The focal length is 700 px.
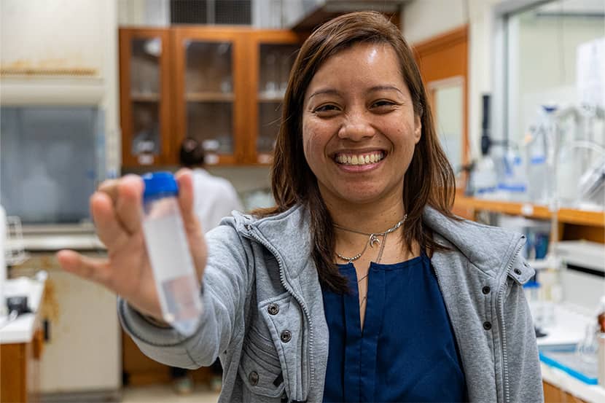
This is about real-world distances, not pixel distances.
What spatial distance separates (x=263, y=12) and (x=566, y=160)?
3.10 metres

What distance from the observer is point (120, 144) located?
4.82 m

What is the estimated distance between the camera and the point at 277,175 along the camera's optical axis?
136 centimetres

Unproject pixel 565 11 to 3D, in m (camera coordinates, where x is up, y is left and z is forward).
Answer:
(0.89, -1.23, 3.28)

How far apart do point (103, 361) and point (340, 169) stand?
3.49m

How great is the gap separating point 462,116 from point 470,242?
279 cm

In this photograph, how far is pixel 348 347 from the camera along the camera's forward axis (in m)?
1.15

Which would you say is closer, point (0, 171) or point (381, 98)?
point (381, 98)

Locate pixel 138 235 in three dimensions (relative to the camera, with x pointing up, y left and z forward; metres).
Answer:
(-0.04, 0.17, 0.73)

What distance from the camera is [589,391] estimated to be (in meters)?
1.87

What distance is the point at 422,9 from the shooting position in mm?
4340

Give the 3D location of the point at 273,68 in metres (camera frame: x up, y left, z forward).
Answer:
(0.97, 0.21, 5.11)

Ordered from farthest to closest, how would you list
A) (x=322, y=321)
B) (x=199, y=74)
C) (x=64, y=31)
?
1. (x=199, y=74)
2. (x=64, y=31)
3. (x=322, y=321)

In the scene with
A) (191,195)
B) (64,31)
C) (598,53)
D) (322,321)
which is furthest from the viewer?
(64,31)

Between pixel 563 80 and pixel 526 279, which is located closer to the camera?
pixel 526 279

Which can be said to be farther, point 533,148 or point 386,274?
point 533,148

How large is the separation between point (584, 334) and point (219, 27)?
11.6ft

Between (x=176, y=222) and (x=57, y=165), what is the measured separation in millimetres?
3987

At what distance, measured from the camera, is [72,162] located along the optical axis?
447 centimetres

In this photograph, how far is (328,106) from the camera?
3.93 ft

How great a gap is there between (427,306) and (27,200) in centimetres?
377

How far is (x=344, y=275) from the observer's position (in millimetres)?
1220

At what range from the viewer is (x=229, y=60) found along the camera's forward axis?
199 inches
